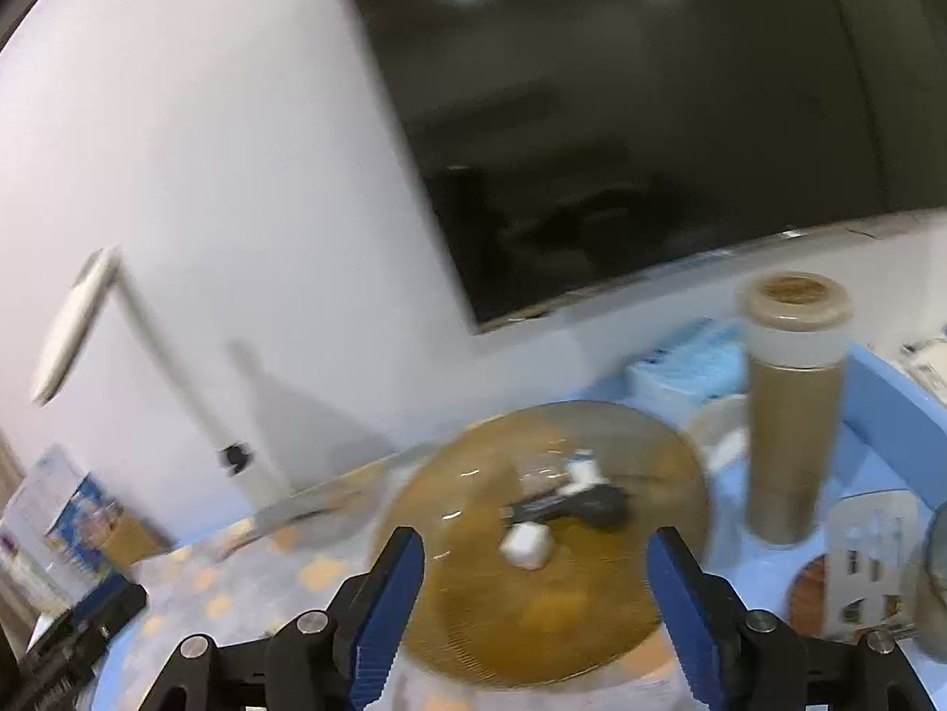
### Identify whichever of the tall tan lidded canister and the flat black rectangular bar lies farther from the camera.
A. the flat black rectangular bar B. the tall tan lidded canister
A. the flat black rectangular bar

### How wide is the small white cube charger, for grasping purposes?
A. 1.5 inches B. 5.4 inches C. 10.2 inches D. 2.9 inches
A. 1.5 inches

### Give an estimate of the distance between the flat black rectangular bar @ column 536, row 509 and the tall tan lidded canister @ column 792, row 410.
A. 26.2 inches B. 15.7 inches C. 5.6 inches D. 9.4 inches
D. 9.4 inches

